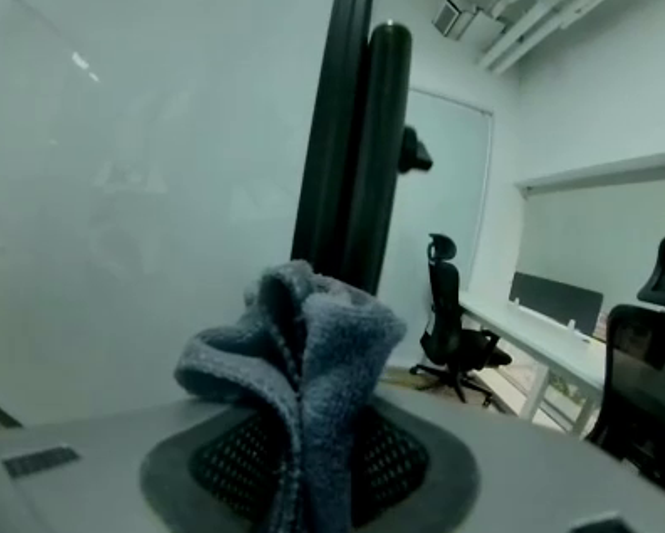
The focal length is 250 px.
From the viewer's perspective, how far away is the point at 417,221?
206.3cm

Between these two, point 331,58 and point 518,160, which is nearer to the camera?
point 331,58

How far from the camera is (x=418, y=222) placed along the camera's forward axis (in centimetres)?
206.7

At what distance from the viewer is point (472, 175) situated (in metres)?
2.006

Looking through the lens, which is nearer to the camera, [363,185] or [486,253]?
[363,185]

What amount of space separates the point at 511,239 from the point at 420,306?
1057 millimetres

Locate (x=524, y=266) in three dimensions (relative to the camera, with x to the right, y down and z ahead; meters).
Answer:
(1.712, 0.016, 1.992)

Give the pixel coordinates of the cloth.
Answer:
(294, 328)

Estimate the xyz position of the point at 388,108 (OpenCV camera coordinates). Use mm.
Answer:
(27, -72, 104)

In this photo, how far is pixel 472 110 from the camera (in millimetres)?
1900

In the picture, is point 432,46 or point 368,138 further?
point 432,46

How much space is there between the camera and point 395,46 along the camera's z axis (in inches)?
3.93

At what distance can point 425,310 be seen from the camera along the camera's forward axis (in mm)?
2202

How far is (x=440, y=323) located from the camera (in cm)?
168.9

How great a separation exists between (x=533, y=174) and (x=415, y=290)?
4.700ft

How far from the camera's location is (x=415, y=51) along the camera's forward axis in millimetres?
1778

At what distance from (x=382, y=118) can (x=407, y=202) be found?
6.798 ft

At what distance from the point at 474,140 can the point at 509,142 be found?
37.4 cm
